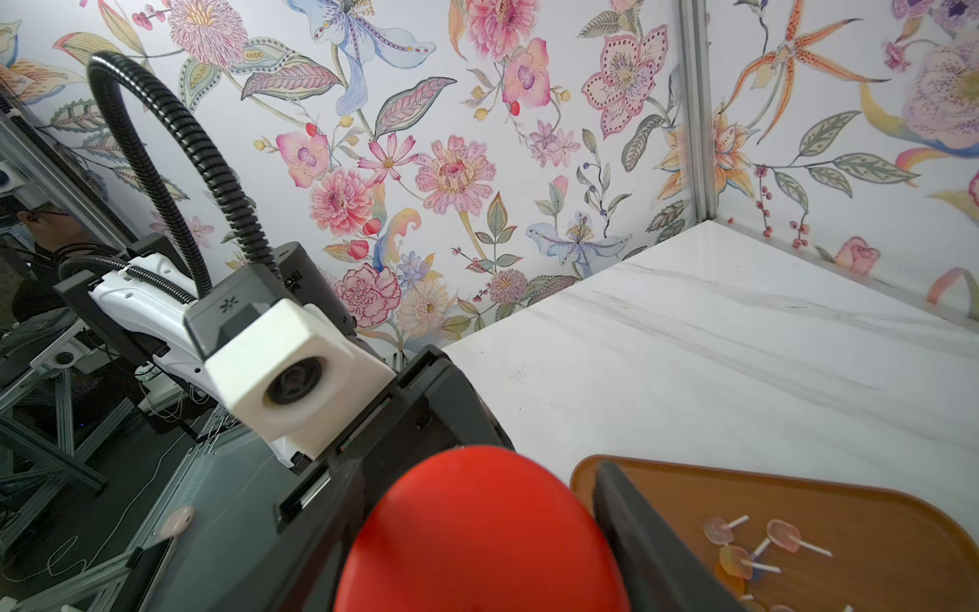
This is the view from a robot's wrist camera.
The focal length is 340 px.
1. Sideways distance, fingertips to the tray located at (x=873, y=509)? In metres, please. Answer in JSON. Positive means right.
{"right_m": 0.342}
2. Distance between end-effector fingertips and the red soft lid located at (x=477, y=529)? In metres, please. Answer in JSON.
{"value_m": 0.025}
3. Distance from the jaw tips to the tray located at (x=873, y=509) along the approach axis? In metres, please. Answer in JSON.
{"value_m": 0.128}
